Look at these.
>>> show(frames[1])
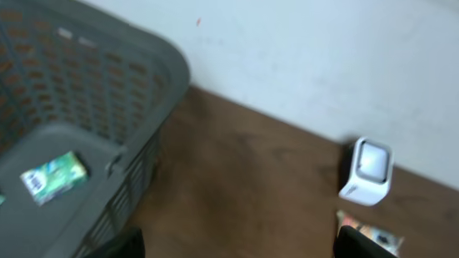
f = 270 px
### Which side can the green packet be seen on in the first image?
left

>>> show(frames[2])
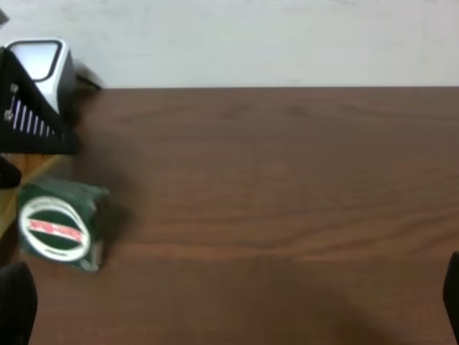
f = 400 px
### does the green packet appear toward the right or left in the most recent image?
left

